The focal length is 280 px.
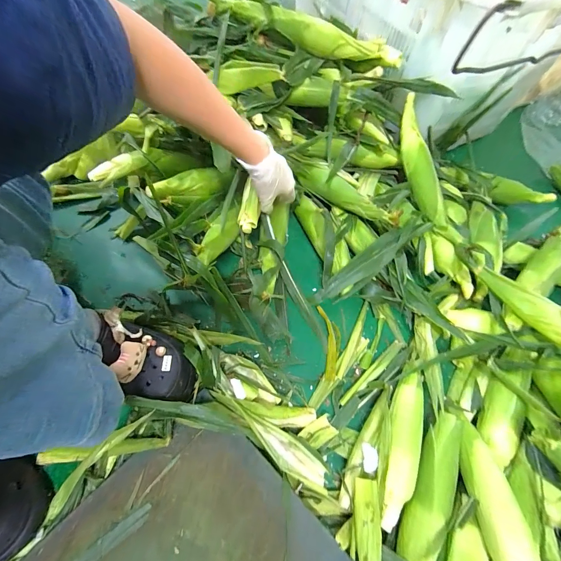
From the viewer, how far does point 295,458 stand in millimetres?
418

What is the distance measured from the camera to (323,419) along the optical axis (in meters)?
0.46

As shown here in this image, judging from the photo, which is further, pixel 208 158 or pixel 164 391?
pixel 208 158

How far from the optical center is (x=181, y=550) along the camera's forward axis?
1.207 ft

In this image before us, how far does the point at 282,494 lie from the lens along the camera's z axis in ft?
1.29

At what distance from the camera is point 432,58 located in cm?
56.5

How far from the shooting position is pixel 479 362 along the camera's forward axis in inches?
21.27

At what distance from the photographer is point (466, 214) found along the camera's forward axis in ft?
2.14

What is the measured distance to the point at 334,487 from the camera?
430mm

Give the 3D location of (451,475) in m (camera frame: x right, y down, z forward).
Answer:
(0.245, 0.280, 0.405)

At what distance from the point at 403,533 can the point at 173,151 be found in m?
0.72

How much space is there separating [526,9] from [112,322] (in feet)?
2.69

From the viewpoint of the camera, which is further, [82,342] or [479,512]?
[479,512]

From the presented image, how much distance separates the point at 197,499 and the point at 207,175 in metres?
0.55

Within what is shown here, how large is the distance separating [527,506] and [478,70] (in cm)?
72.5

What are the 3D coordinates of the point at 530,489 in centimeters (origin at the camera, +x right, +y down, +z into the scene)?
(36.7, 30.7, 41.5)

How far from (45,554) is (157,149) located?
0.63 m

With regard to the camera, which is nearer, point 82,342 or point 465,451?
point 82,342

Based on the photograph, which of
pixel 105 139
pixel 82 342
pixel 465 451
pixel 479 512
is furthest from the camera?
pixel 105 139

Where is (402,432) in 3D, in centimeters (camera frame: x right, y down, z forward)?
(19.2, 23.8, 44.3)

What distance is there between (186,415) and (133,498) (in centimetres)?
11.9

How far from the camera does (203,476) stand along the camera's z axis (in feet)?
1.33

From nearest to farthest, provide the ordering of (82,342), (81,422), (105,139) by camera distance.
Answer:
1. (81,422)
2. (82,342)
3. (105,139)
